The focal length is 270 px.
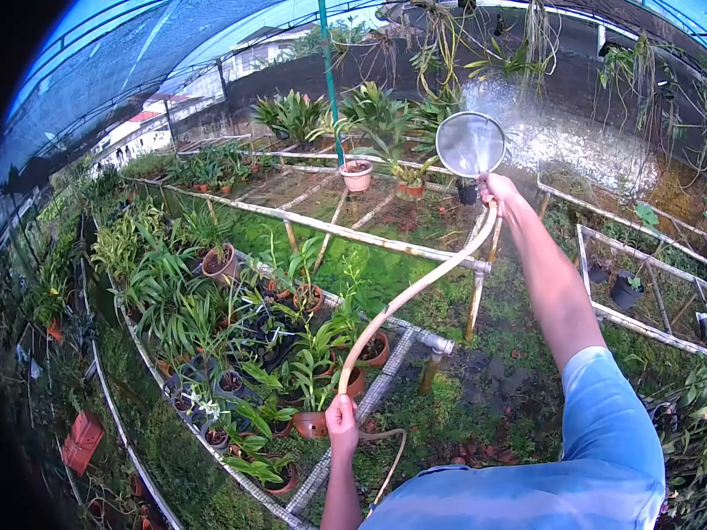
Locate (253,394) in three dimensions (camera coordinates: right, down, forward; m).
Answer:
(-0.429, 0.521, 0.976)

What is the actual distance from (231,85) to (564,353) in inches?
219.56

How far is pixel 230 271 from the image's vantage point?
4.900 feet

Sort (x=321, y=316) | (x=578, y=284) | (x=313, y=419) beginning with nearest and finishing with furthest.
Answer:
(x=578, y=284)
(x=313, y=419)
(x=321, y=316)

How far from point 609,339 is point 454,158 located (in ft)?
6.653

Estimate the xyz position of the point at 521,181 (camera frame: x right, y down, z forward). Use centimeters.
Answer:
(219.5, -115.7, 300.8)

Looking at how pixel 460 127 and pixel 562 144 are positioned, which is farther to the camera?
pixel 562 144

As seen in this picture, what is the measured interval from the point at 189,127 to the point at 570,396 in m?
6.907

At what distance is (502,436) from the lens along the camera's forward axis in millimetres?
1120

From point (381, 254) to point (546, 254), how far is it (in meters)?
2.147

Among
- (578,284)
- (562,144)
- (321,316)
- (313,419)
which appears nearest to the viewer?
(578,284)

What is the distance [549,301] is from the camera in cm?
31.3

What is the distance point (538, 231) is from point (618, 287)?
125.8 centimetres

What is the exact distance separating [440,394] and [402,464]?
0.484 meters

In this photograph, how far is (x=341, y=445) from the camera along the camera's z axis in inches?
16.93

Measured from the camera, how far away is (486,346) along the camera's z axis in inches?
62.75

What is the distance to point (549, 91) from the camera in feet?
6.748

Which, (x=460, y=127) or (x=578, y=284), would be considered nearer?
(x=578, y=284)

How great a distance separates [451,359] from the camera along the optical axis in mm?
1549

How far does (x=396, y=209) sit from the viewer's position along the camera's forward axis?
9.436 ft

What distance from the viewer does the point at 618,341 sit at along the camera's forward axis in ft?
4.273

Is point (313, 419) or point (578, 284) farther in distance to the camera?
point (313, 419)

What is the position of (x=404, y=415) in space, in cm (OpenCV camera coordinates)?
(25.9, 85.1, 134.9)
